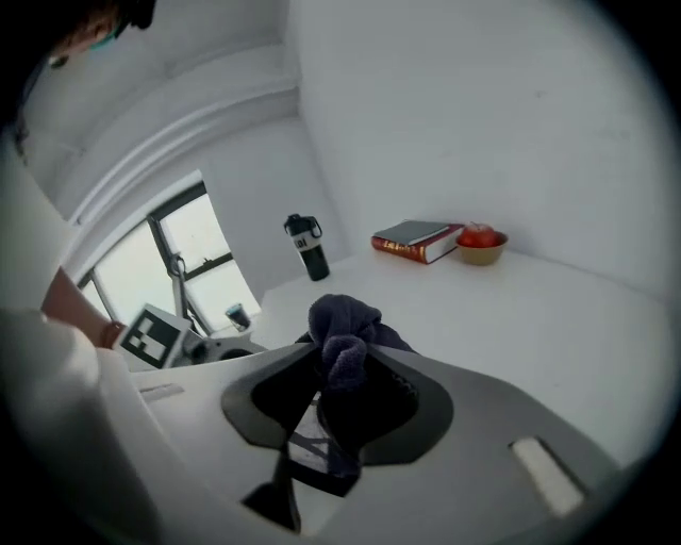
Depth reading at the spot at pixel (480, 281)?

The spot at pixel (480, 281) is at a depth of 241 millimetres.

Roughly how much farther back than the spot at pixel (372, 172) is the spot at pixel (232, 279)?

The spot at pixel (232, 279) sits deeper in the scene than the spot at pixel (372, 172), by 965 millimetres.

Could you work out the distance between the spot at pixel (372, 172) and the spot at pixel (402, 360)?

A straight line from the spot at pixel (372, 172) to the spot at pixel (402, 360) would be 788 millimetres long.

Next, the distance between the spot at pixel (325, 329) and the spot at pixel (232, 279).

The spot at pixel (325, 329) and the spot at pixel (232, 279) sit about 1982 millimetres from each other.

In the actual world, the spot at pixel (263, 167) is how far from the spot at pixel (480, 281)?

The spot at pixel (263, 167) and the spot at pixel (480, 281) are 1623 millimetres apart.

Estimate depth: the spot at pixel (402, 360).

By my estimate, the spot at pixel (402, 360) is 75 millimetres from the camera.

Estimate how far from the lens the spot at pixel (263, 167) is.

The range from the camera to the spot at pixel (263, 167) is 1205 millimetres.

